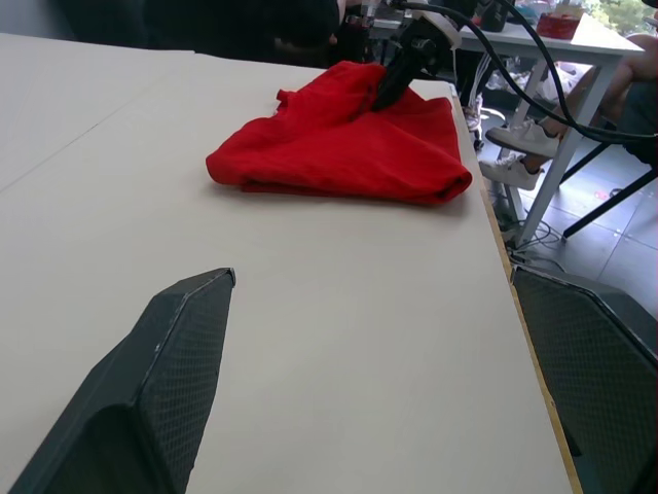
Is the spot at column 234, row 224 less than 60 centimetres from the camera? yes
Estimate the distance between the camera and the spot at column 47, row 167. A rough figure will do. 35 centimetres
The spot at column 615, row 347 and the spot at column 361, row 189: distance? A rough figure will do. 27 centimetres
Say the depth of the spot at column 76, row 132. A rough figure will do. 41 centimetres
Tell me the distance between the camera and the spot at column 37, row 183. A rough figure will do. 33 centimetres
